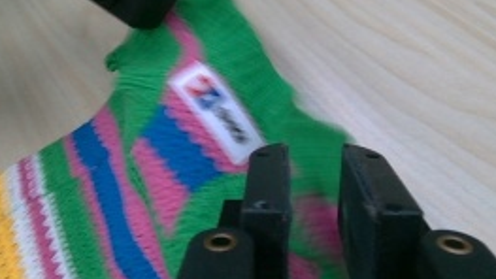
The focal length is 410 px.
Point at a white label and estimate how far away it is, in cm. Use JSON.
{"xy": [197, 85], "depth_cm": 16.0}
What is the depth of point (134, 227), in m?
0.17
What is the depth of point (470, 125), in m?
0.18
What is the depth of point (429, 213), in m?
0.17
